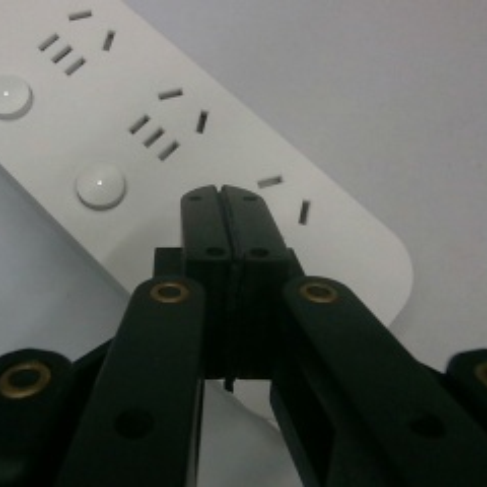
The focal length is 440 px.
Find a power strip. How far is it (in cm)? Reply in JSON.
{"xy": [106, 122], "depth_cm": 13.7}
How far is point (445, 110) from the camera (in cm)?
17.7
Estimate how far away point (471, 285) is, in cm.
15.9
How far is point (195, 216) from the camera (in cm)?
9.9
